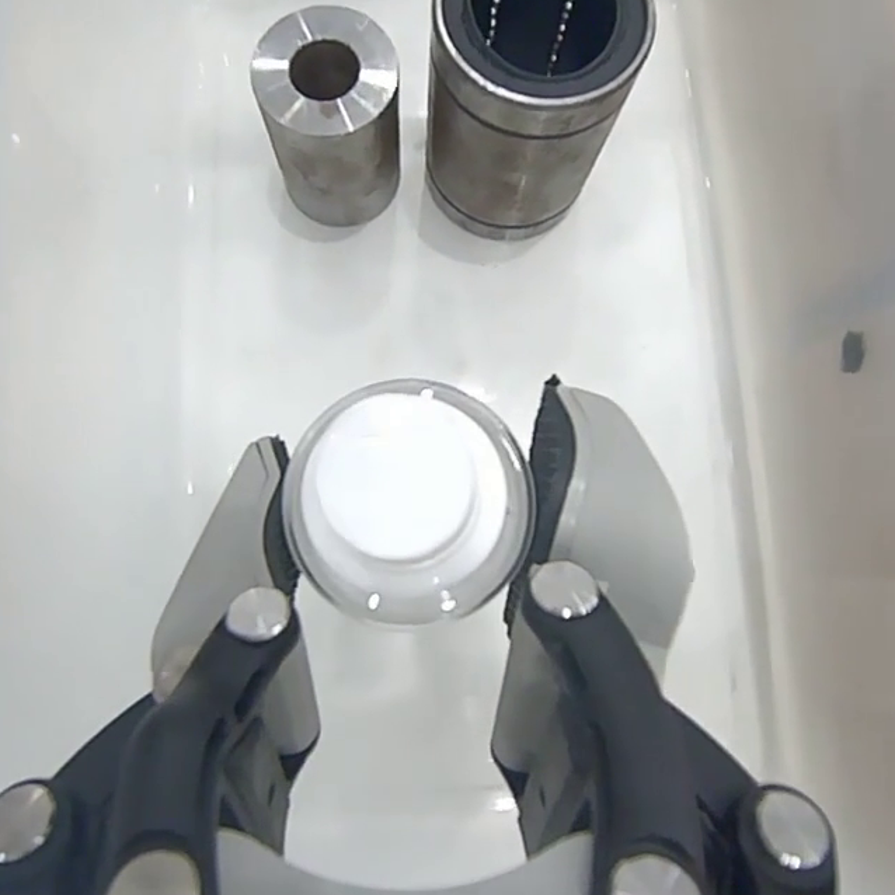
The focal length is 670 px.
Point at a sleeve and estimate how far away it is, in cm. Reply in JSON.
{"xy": [326, 118], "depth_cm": 16.7}
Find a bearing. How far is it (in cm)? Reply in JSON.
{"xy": [536, 94], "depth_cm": 14.8}
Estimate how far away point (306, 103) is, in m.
0.167
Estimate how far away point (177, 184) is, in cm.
21.8
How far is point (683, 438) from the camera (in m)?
0.210
